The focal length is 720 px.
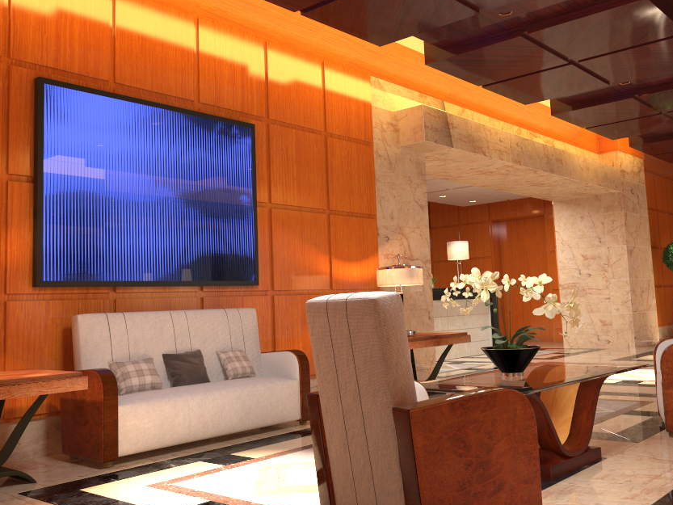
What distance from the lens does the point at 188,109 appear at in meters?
5.96

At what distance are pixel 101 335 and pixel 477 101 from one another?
21.3ft

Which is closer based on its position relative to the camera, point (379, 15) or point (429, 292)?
point (379, 15)

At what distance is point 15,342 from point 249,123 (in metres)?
2.72

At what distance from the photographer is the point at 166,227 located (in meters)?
5.65

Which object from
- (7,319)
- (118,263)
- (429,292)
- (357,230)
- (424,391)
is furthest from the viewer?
(429,292)

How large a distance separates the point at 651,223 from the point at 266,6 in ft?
35.5

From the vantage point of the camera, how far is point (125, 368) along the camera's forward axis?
192 inches

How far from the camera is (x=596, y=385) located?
4157 millimetres

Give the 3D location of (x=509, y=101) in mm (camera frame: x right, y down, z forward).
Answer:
(2543, -2222, 10404)

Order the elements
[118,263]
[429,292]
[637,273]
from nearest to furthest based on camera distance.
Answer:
[118,263], [429,292], [637,273]

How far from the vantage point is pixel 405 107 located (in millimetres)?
8426

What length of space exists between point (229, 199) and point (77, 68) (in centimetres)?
162

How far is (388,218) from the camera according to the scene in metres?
7.99

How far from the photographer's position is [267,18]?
6.78 metres

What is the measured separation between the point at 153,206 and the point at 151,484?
232cm

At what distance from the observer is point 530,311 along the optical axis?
1554 centimetres

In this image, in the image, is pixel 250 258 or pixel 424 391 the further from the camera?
pixel 250 258

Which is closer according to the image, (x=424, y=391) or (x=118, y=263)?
(x=424, y=391)

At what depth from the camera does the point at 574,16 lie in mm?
6048

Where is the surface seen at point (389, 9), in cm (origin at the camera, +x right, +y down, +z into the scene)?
(42, -196, 569)

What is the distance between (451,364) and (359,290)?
379 cm

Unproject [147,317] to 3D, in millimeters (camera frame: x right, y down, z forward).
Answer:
(-1366, 471, 5226)
